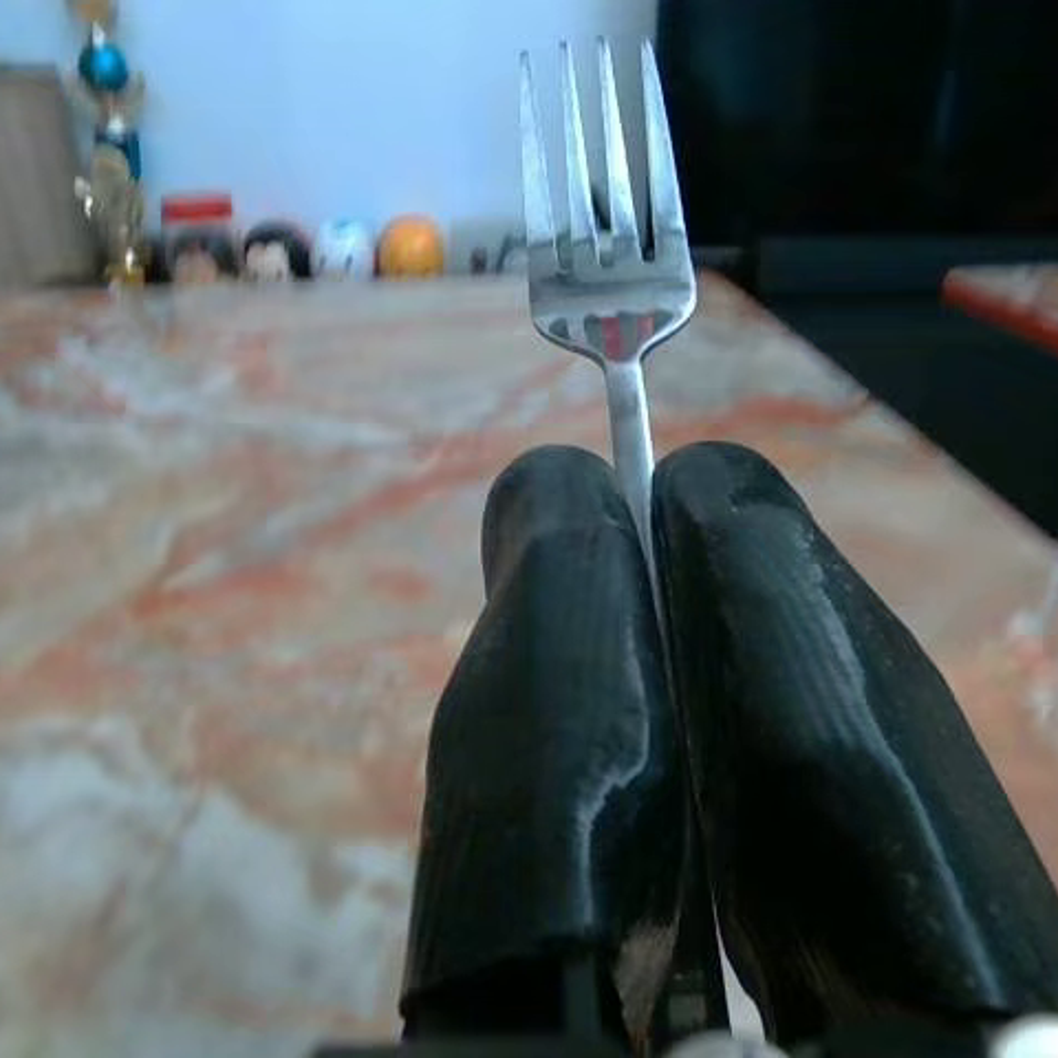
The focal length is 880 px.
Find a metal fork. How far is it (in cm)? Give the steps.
Pixel: (609, 298)
Edge pixels: (533, 316), (693, 306)
Apparent size = √((693 - 533)² + (316 - 306)²) = 160 px
True size ≈ 2.3 cm
Distance from the camera = focal length × true size / apparent size = 880 × 2.3 / 160 = 12.6 cm
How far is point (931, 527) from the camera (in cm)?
38.2
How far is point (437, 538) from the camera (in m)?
0.38
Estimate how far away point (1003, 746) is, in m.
0.26
